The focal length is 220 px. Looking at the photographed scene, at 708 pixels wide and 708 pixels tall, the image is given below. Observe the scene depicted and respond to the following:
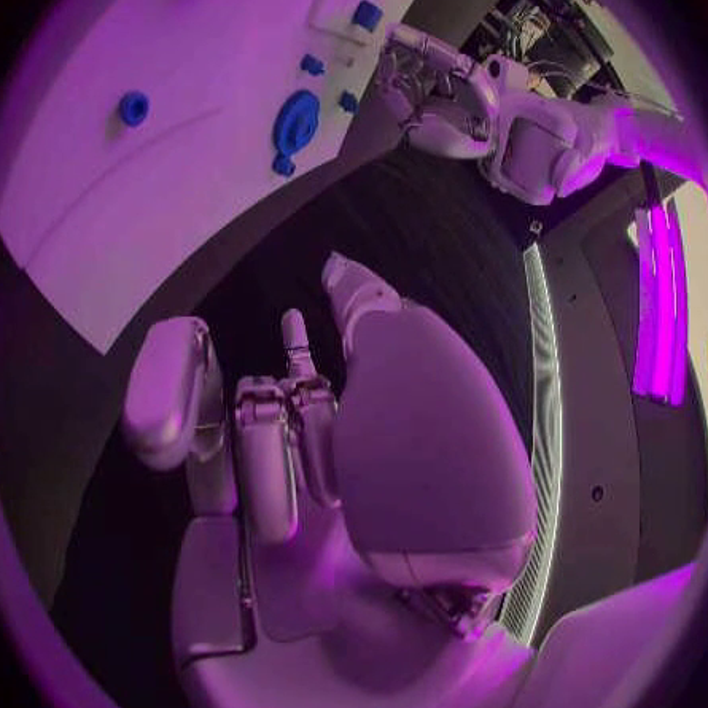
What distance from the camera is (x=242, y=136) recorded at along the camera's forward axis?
5.16 inches

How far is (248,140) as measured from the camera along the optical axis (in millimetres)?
141

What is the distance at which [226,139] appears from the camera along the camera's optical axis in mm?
119

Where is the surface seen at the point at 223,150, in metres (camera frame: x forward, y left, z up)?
(0.125, 0.106, 0.133)

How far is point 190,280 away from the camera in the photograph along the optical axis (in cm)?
19.7

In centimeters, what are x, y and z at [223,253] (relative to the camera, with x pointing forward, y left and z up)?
(23.3, 16.7, 10.3)

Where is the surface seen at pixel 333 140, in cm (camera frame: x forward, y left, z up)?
(26.6, 3.2, 26.3)

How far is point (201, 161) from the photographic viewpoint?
0.368 feet

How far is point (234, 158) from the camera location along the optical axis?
0.142 meters

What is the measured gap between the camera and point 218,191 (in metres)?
0.152

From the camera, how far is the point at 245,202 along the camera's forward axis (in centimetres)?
20.0

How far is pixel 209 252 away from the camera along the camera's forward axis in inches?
8.07
